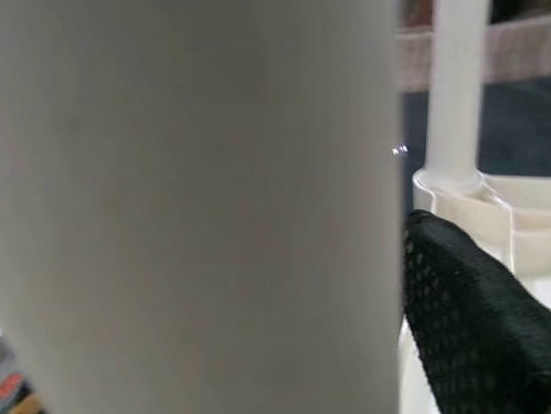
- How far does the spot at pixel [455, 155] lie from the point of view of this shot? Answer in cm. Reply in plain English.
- Its depth is about 37.4cm.
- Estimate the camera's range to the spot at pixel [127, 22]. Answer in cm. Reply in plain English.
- Depth: 4.3cm.
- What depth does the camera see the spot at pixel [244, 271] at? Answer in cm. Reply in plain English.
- It's 5.1cm away.
